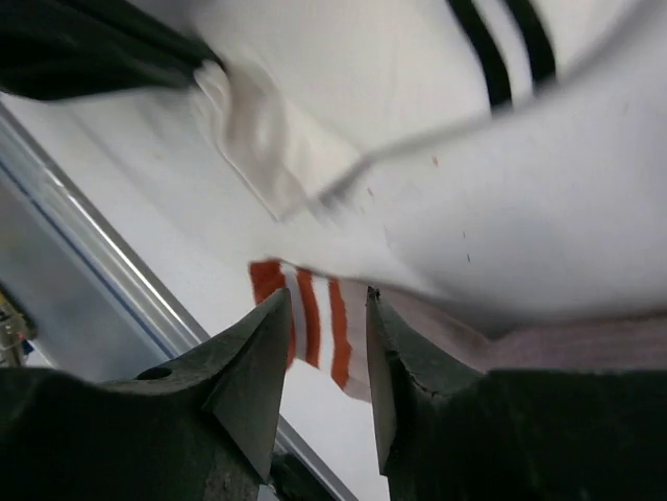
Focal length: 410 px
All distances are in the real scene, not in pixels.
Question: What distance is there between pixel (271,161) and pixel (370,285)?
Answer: 72 millimetres

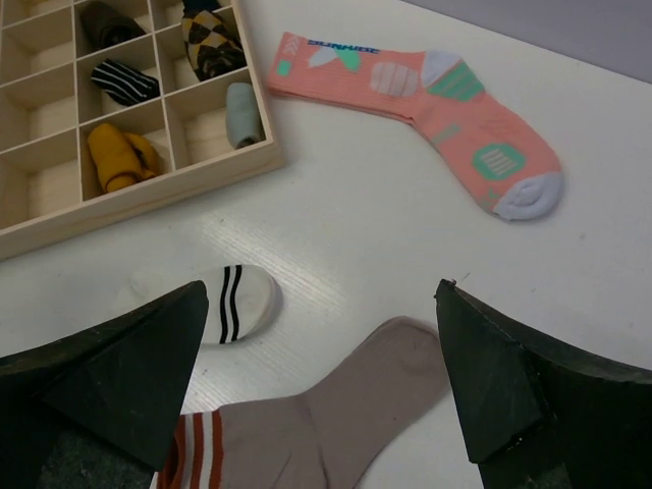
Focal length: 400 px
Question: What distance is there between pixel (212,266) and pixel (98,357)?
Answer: 366 millimetres

